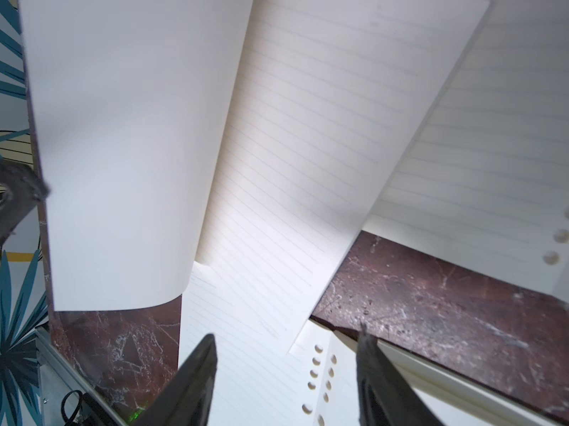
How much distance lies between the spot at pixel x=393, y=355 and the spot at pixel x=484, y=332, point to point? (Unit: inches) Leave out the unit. 1.9
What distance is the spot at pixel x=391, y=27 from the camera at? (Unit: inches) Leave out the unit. 4.8
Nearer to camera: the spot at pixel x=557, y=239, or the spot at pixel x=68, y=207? spot at pixel x=557, y=239
